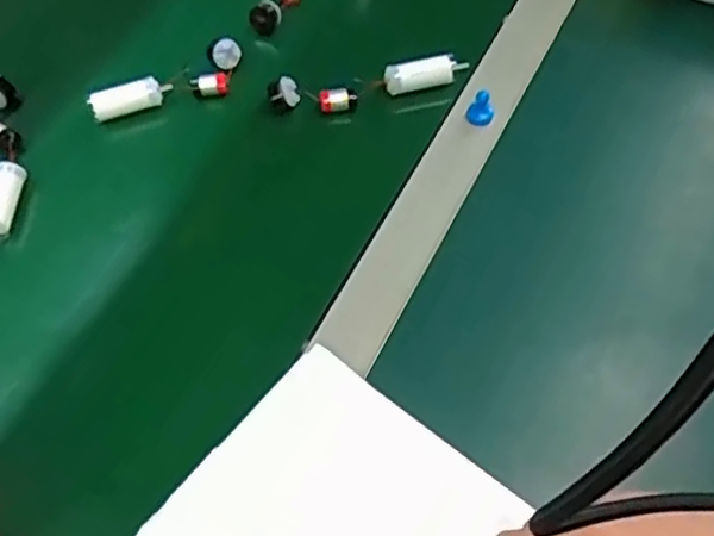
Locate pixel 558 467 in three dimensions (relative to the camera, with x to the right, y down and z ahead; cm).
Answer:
(11.0, 10.9, 41.1)

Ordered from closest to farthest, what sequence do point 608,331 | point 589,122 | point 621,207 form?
point 608,331, point 621,207, point 589,122

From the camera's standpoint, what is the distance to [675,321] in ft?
1.48

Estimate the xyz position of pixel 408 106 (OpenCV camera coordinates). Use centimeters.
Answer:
(4.0, -12.3, 57.5)

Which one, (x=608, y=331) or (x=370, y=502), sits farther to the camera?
(x=608, y=331)

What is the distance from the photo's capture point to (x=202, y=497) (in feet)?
1.34

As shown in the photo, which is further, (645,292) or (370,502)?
(645,292)

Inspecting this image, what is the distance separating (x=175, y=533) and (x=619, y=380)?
26.0 centimetres

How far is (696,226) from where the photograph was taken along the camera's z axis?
1.611ft

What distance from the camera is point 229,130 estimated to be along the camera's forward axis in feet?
1.92

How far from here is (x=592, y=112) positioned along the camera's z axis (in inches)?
22.61

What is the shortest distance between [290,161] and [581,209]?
221mm

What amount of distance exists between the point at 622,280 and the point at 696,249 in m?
0.05

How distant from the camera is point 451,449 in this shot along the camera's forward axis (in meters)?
0.42

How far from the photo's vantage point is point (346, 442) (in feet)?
1.39

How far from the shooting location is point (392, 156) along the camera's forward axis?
0.59m

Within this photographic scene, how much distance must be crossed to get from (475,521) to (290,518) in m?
0.10

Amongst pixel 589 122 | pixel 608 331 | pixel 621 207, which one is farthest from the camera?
pixel 589 122

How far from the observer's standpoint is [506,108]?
1.815 feet

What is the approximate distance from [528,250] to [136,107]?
0.31m

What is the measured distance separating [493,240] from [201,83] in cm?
24.7

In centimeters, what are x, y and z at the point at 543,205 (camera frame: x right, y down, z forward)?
(13.6, -4.6, 55.2)

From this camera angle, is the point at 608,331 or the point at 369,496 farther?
the point at 608,331
